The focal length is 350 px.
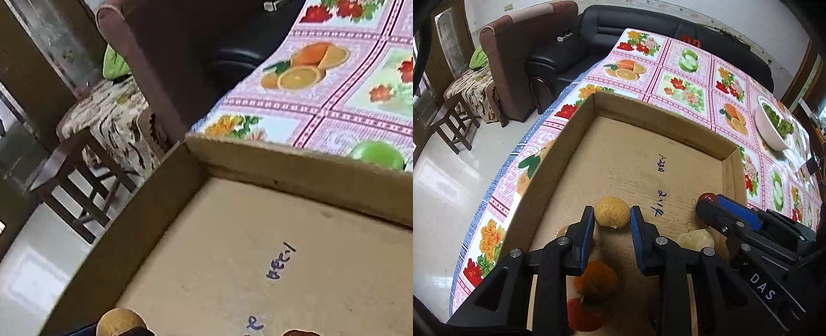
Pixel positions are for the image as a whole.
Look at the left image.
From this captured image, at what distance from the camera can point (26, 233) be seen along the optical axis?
2.63 m

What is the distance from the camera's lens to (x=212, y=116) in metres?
0.34

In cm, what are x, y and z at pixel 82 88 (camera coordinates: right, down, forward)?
(-116.2, -77.3, 305.6)

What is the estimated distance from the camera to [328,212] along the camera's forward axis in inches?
7.35

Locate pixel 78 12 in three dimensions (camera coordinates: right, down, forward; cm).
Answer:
(-123.4, -147.3, 283.8)

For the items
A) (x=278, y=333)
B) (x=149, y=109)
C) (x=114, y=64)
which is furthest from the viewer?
(x=114, y=64)

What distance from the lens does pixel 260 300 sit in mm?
167

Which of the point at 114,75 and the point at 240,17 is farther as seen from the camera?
the point at 114,75

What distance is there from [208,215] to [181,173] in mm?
40

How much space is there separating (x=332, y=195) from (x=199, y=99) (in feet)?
3.99

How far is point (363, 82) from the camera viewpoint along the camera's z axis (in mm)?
263

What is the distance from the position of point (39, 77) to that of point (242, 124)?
9.726 feet

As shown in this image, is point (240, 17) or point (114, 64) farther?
point (114, 64)

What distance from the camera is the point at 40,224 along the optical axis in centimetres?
254.6

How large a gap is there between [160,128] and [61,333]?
1.34 metres

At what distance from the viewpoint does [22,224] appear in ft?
9.08

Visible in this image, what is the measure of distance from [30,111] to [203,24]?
6.859 ft

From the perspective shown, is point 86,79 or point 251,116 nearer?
point 251,116

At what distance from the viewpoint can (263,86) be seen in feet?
1.06

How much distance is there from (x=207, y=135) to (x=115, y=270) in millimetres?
108

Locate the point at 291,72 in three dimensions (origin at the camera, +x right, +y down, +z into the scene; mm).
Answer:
(75, -94, 321)

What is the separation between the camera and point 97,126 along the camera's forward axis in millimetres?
1903

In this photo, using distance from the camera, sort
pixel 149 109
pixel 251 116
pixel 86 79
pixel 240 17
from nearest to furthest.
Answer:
pixel 251 116
pixel 240 17
pixel 149 109
pixel 86 79
